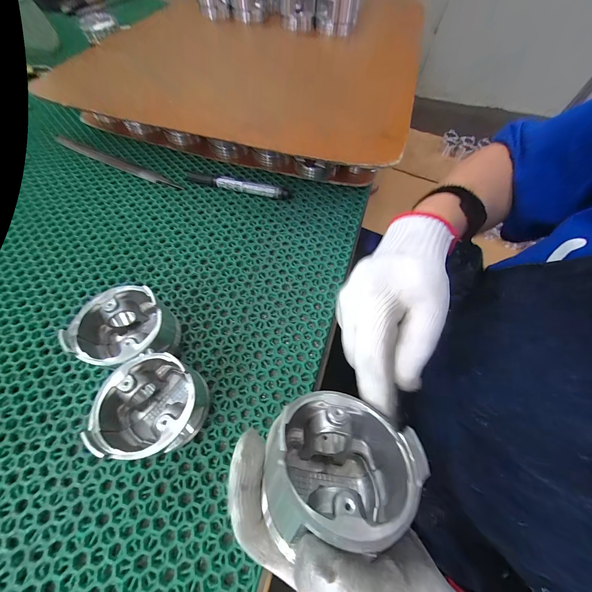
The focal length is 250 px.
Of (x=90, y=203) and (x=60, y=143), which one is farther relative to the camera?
(x=60, y=143)

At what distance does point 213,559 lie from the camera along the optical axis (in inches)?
7.12

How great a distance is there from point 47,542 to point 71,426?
7.5cm

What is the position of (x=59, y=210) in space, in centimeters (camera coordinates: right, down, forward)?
(-30.9, -11.1, 32.6)

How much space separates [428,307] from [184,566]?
9.76 inches

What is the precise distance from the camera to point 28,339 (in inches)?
9.81

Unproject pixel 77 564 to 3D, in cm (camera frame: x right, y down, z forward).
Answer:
(-15.4, 18.9, 17.7)

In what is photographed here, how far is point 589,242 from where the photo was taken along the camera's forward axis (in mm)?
160

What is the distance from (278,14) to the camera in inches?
18.48

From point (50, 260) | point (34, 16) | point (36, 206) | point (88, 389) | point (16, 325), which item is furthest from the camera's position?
point (34, 16)

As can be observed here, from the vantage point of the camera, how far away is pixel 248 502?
0.433 ft

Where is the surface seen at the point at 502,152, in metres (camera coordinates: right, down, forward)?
(0.204, -0.142, 0.248)

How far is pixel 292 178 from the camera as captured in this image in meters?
0.371

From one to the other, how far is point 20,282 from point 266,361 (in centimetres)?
28.8

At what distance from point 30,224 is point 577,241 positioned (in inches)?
21.29

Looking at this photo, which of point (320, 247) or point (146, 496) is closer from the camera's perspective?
point (146, 496)

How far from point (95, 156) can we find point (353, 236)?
0.398 m

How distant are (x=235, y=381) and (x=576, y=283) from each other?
258mm

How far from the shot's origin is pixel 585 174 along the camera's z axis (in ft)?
0.616

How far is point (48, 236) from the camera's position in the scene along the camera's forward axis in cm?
30.8

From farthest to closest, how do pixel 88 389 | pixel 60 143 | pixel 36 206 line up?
1. pixel 60 143
2. pixel 36 206
3. pixel 88 389

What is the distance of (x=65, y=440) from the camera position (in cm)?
21.1

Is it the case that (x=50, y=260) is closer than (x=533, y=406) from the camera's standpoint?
No
